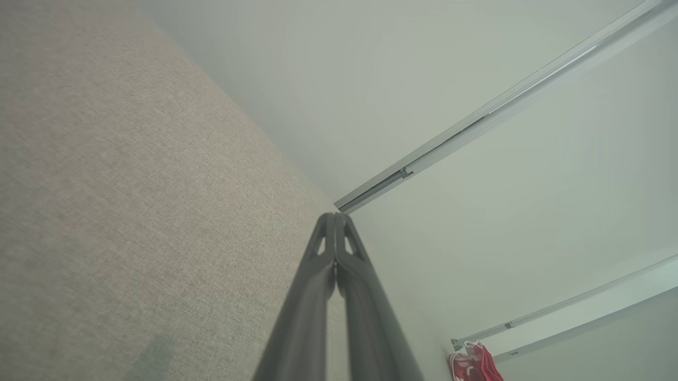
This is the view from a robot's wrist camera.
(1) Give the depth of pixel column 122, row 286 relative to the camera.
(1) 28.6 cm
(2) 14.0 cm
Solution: 2
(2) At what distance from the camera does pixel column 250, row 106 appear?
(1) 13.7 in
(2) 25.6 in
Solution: 2
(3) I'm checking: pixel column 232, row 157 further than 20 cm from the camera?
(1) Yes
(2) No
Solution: 1
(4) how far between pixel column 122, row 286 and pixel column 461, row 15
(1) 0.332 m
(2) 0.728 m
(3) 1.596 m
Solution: 2
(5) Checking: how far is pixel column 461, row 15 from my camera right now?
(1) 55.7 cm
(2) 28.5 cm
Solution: 1
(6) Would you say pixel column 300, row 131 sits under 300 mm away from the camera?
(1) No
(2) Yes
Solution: 1
